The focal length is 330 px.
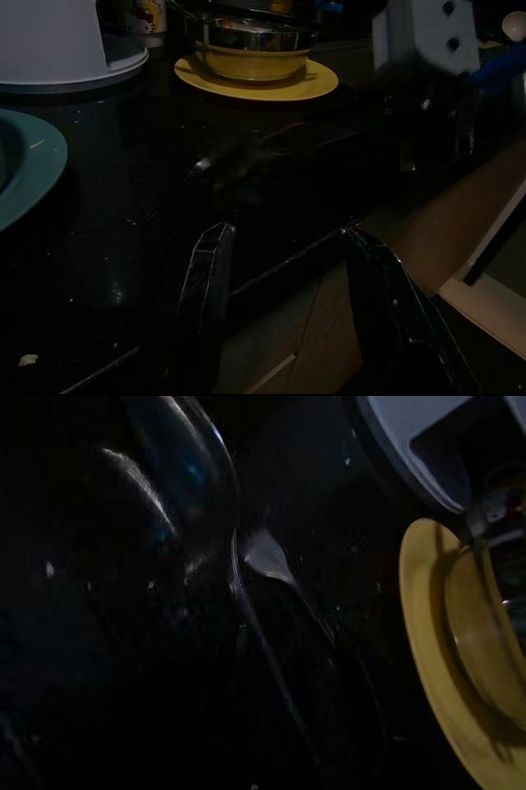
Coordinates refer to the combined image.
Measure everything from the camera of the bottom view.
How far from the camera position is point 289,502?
191 millimetres

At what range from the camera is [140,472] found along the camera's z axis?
0.347 ft

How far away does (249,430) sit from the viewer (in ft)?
0.626

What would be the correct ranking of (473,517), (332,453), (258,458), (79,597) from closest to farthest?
1. (79,597)
2. (258,458)
3. (332,453)
4. (473,517)

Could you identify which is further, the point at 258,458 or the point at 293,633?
the point at 258,458

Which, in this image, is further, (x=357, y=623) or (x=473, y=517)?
(x=473, y=517)

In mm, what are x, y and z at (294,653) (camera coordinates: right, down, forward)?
(11, 23, 116)

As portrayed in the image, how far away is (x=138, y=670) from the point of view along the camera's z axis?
0.087 m

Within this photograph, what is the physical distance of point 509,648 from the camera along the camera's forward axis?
203mm

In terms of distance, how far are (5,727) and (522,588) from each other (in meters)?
0.250

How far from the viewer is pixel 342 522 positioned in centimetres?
22.3

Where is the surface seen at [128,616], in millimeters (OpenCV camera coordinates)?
(-37, 8, 91)

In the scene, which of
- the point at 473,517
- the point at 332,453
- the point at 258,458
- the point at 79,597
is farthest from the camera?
the point at 473,517

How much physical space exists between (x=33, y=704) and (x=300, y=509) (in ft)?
0.515

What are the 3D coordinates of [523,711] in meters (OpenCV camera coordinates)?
(0.167, 0.080, 0.212)

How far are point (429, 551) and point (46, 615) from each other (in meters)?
0.268

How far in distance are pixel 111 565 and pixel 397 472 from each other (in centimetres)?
30.9

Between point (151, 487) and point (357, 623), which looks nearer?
point (151, 487)

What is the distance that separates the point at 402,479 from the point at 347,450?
0.304 feet

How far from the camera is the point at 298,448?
221mm

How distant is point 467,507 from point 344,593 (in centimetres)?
29.1

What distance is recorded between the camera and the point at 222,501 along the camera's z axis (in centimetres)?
12.4

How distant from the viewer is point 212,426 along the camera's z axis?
0.430ft
